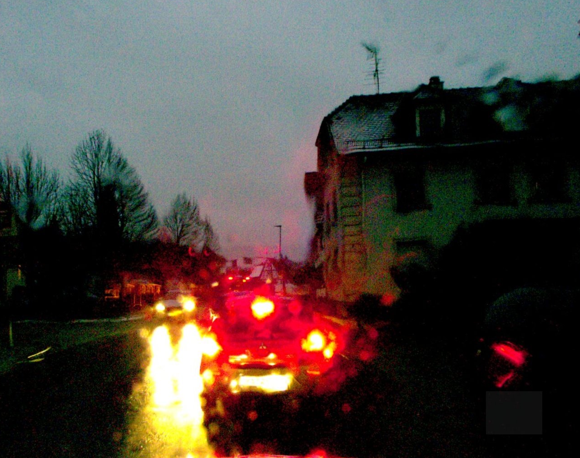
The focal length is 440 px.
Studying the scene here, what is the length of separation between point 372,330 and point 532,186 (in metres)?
8.51

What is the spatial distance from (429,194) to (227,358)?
14.3 m

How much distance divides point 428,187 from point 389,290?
414cm

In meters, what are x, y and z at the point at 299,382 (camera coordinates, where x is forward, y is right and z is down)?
(5.06, 0.12, 1.79)

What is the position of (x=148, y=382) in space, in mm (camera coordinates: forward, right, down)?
(7086, -2421, 2577)

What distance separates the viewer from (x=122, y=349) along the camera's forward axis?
37.1ft

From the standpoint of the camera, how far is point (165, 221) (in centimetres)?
4892

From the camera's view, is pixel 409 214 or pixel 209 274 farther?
pixel 209 274

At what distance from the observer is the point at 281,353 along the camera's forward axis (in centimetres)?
517

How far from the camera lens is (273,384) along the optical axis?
500 centimetres

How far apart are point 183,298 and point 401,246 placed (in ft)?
35.9

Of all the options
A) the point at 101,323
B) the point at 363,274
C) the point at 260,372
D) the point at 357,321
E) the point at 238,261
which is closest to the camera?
the point at 260,372

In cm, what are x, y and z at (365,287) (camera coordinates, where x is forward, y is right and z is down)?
(1726, 287, 226)

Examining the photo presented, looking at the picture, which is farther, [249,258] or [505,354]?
[249,258]

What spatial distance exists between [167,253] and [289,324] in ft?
109

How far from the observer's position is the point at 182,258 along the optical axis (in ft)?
156

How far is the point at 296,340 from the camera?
5279mm

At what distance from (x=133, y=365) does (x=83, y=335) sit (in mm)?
8044

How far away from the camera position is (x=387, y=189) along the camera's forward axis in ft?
58.6

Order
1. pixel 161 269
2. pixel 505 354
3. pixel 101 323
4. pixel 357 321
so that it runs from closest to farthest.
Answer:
1. pixel 505 354
2. pixel 357 321
3. pixel 101 323
4. pixel 161 269

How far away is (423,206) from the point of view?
1778 centimetres

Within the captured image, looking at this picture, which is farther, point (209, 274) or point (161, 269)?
point (209, 274)

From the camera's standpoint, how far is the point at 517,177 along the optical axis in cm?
1805
